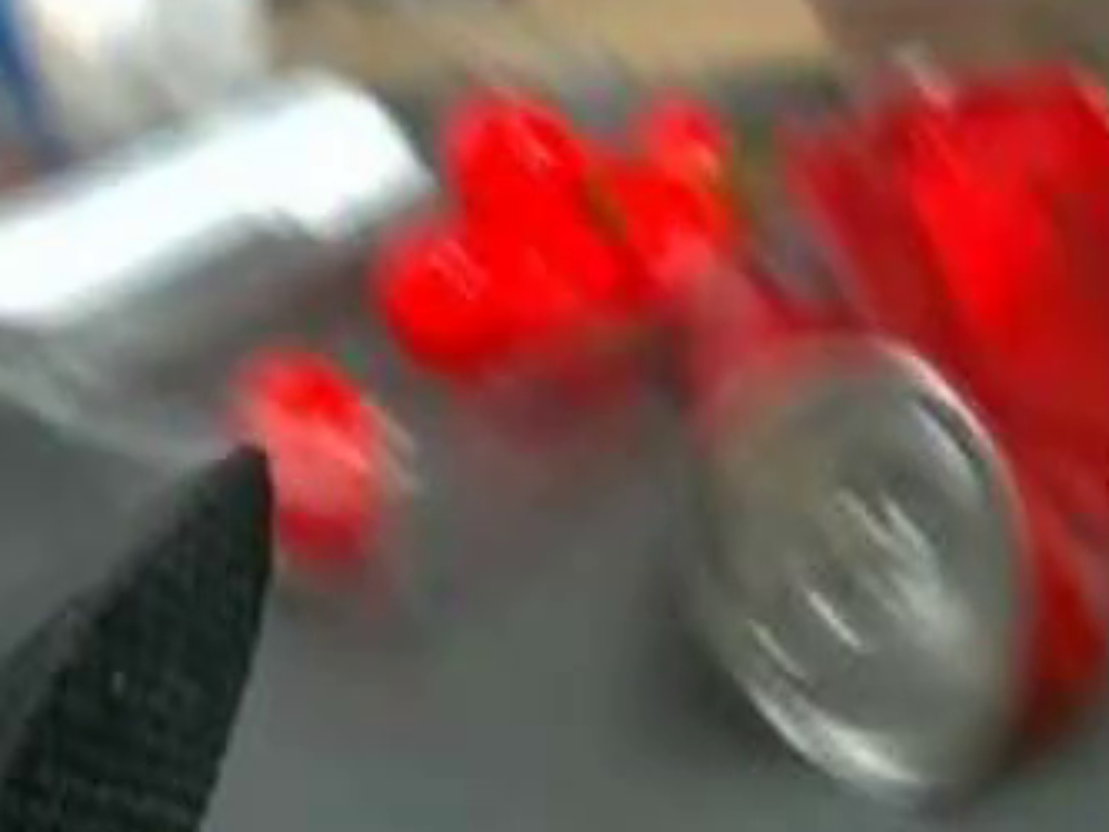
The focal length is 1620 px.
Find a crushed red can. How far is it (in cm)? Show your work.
Location: (957, 261)
Opposite edges: (944, 84), (944, 793)
Size in pixels = 793 - 84 = 709 px
True size ≈ 11.8 cm
Distance from the camera = focal length * true size / size in pixels = 1620 * 11.8 / 709 = 27.0 cm
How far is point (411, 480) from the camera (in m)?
0.336
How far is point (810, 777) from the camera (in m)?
0.257
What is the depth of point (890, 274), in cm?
28.1
